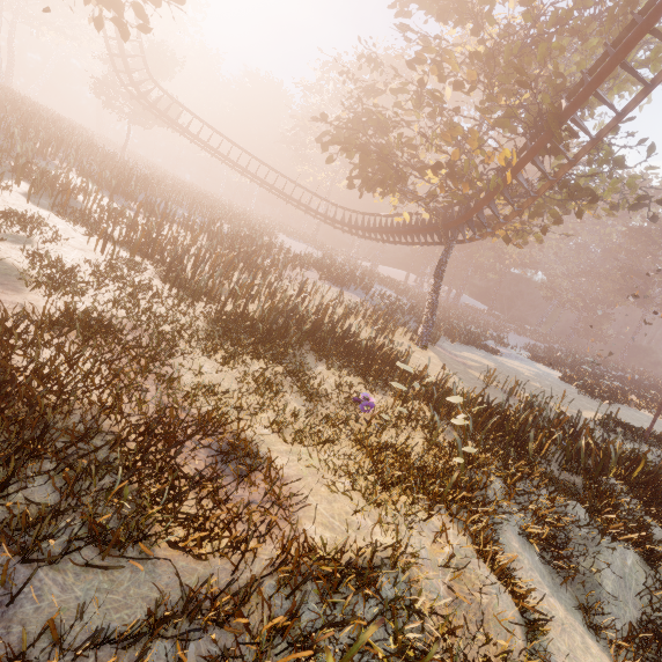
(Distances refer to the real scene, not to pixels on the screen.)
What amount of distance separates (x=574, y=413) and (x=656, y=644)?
1381cm

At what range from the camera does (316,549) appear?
4515mm

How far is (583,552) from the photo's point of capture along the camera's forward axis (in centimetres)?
745

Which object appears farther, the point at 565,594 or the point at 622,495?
the point at 622,495

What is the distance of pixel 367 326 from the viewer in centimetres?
2007

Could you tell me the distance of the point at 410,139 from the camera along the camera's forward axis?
18.3m

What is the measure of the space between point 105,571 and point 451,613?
4.12m

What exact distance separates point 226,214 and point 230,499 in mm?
28158

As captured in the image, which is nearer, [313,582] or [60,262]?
[313,582]

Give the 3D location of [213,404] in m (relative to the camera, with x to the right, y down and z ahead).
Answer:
(-2.23, 1.39, 6.97)

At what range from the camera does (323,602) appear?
3.95 meters

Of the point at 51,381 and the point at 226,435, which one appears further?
the point at 226,435

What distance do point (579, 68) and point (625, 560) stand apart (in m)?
18.6

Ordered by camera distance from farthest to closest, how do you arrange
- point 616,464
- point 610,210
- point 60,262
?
point 610,210
point 616,464
point 60,262

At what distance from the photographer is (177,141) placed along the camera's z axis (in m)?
65.3

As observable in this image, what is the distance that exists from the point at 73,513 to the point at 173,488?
115cm

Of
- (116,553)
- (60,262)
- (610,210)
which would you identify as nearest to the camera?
(116,553)

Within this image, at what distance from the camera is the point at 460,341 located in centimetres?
3137

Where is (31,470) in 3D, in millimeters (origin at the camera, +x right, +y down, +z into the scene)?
(-3152, 1469, 3837)

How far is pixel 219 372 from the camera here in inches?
324

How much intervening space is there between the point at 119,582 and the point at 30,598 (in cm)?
67

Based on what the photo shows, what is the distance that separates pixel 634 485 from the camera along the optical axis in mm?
10449

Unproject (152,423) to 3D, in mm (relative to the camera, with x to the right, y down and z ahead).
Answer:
(-2484, 1278, 5088)
